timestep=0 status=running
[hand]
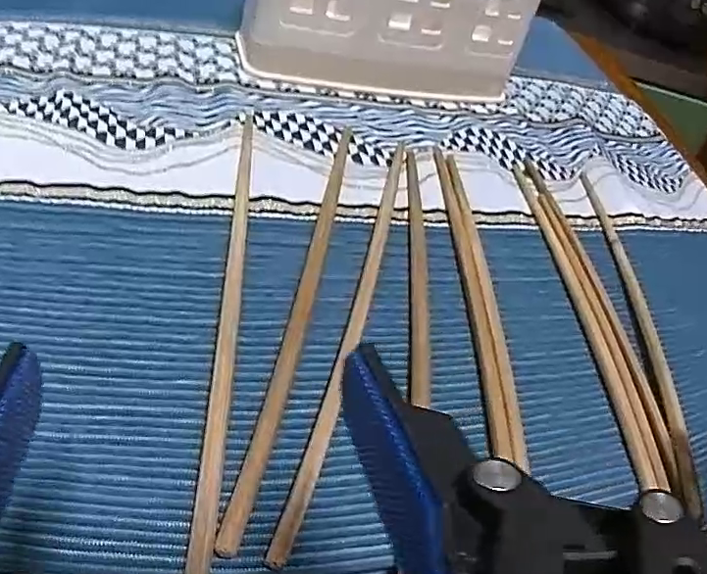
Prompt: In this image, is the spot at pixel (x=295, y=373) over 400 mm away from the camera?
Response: No.

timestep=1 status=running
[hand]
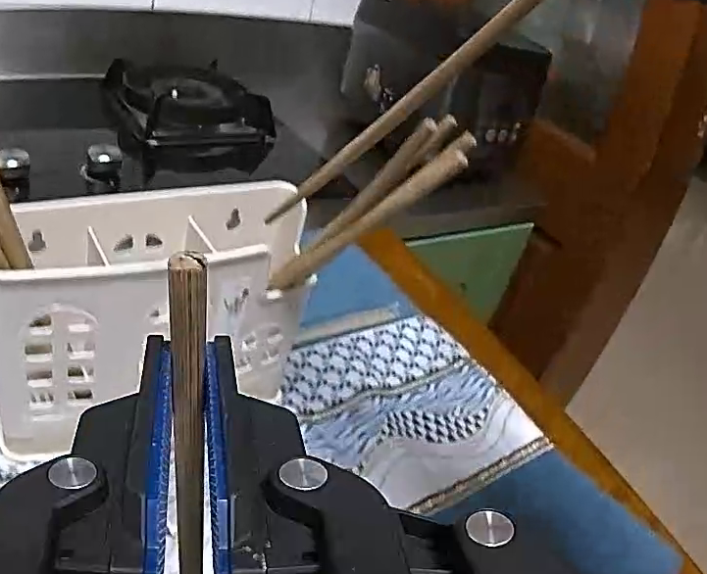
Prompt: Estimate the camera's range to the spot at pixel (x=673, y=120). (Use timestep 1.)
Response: 849 mm from the camera.

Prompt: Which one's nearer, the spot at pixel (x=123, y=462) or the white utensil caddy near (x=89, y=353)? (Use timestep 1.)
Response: Closer: the spot at pixel (x=123, y=462)

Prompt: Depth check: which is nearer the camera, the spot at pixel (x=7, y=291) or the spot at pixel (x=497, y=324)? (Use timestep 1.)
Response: It's the spot at pixel (x=7, y=291).

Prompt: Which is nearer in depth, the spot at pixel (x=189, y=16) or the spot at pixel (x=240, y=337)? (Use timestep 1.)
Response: The closer one is the spot at pixel (x=240, y=337).

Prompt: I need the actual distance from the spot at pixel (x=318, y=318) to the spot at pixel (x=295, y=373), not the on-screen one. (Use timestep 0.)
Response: It's about 29 mm.

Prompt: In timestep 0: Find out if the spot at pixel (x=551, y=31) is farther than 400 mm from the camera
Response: Yes.

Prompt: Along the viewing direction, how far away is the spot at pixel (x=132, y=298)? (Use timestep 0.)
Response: Depth: 223 mm.

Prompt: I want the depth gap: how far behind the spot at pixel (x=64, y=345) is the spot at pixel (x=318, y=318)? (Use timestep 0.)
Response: Estimated 46 mm.

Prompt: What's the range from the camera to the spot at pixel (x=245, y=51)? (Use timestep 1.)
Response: Estimated at 1055 mm.

